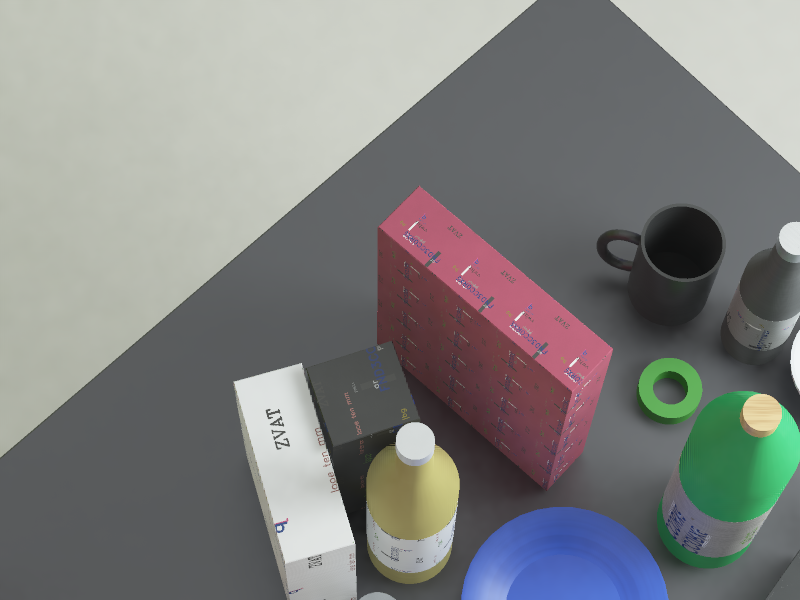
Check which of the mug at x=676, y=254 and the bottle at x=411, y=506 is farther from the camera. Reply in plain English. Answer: Of the mug at x=676, y=254 and the bottle at x=411, y=506, the more remote from the camera is the mug.
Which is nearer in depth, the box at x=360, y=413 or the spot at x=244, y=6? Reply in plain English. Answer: The nearer to the camera, of the box at x=360, y=413 and the spot at x=244, y=6, is the box at x=360, y=413.
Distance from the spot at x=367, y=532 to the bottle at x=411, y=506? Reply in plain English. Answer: A string stretched from the bottle at x=411, y=506 to the spot at x=367, y=532 would measure 16 cm.
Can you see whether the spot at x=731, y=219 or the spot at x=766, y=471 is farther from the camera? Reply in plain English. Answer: Comparing the spot at x=766, y=471 and the spot at x=731, y=219, the more distant object is the spot at x=731, y=219.
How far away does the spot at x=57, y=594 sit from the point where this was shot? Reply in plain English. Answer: By my estimate, the spot at x=57, y=594 is 196 cm from the camera.
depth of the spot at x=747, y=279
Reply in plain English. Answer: The distance from the camera to the spot at x=747, y=279 is 192 cm.
